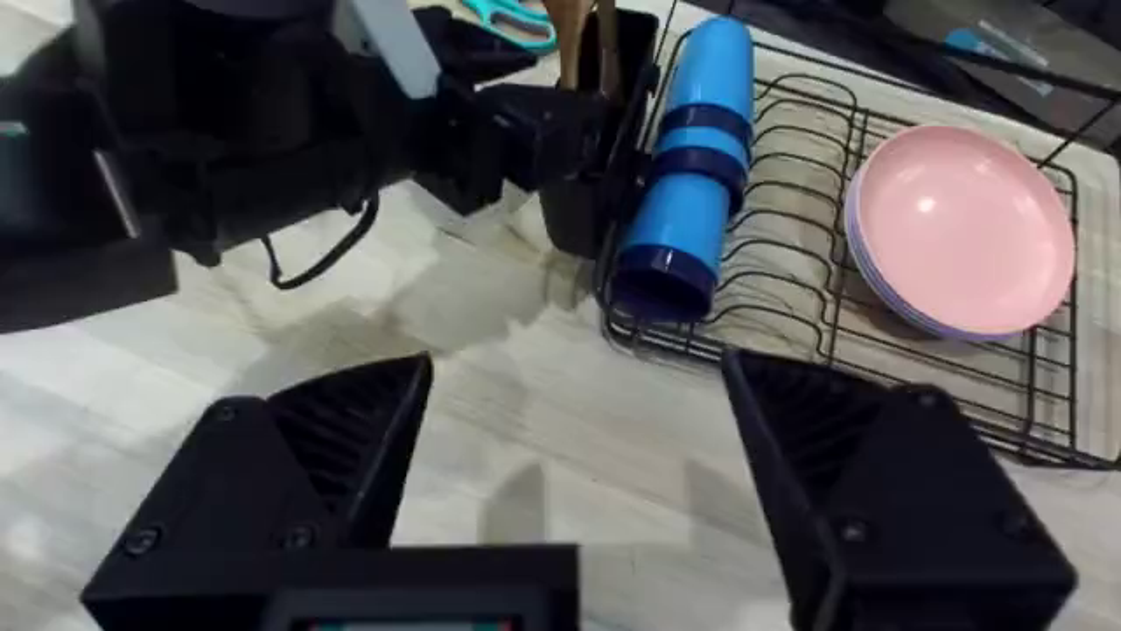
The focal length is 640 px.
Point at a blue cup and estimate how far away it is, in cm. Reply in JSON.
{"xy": [668, 265], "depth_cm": 42.4}
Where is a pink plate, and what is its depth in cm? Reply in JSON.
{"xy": [964, 221], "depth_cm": 52.0}
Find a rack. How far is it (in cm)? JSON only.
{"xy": [799, 309], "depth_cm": 52.2}
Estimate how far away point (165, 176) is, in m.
0.233
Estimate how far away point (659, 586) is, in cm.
44.6
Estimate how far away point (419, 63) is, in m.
0.283
